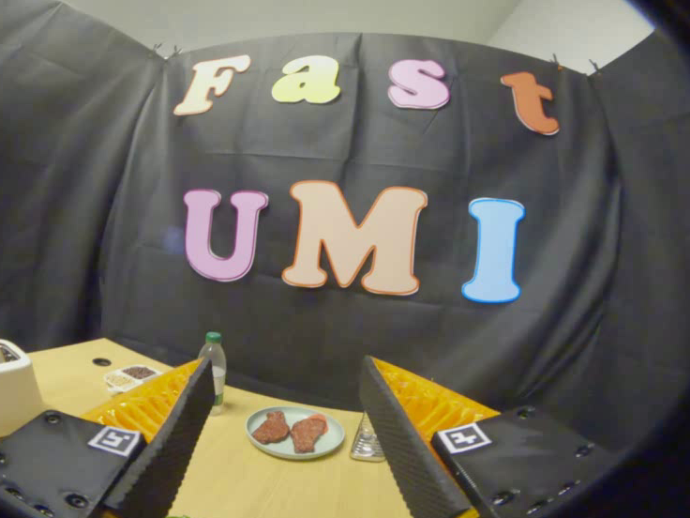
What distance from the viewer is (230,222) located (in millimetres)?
808

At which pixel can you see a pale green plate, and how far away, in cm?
(295, 433), 51.9 cm

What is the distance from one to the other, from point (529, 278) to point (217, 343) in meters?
0.766

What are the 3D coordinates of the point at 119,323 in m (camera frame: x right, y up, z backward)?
(-0.772, -0.275, -0.843)

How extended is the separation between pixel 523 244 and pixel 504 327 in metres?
0.248

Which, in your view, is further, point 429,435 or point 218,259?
point 218,259

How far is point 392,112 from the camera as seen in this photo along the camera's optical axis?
2.457 ft

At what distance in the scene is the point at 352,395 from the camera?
762 mm

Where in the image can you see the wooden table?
(288,495)

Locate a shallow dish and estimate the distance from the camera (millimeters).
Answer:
[131, 376], 563 millimeters

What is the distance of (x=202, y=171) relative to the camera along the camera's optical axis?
0.824m

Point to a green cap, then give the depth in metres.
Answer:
(213,337), 0.559 metres

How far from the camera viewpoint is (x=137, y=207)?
0.857m

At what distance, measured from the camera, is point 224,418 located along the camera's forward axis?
546 millimetres

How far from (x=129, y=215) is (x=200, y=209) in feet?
0.987

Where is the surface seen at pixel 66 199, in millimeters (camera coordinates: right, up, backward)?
(-902, 216, -679)

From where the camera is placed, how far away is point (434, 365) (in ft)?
2.407

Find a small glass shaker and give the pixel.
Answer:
[367,440]

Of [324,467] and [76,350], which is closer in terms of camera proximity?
[324,467]

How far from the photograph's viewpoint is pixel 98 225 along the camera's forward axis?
0.810 m

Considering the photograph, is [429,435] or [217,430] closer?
[429,435]

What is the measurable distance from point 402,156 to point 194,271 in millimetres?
693
